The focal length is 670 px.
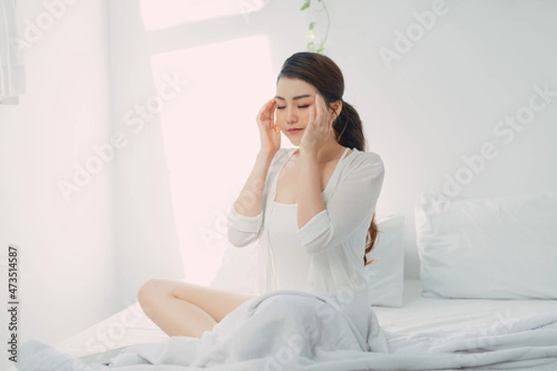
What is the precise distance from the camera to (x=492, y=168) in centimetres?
299

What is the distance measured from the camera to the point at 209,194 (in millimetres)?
3330

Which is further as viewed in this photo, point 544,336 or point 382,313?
point 382,313

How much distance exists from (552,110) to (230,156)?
4.91 feet

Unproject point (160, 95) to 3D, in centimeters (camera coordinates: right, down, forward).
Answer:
(-60, -45, 337)

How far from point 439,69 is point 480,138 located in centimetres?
37

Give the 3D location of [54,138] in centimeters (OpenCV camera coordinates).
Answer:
(-97, -20, 291)

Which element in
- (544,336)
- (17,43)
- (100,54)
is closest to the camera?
(544,336)

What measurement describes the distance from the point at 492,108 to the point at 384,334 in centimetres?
168

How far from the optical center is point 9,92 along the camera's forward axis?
221 centimetres

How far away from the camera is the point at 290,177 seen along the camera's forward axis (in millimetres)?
2025

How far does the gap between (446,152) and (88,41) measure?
1776 millimetres

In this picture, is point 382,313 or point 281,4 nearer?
point 382,313

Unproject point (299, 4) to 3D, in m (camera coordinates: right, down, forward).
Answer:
(0.10, -0.86, 3.18)

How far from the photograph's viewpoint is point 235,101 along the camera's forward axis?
329cm

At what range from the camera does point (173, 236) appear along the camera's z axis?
3393mm

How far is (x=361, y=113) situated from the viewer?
3.13 m

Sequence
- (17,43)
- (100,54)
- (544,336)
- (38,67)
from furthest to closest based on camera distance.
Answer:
(100,54)
(38,67)
(17,43)
(544,336)

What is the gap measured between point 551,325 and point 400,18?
1.79m

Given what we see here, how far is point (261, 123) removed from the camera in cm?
209

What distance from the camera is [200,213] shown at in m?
3.34

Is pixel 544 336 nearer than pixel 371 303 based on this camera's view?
Yes

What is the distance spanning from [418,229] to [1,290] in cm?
170
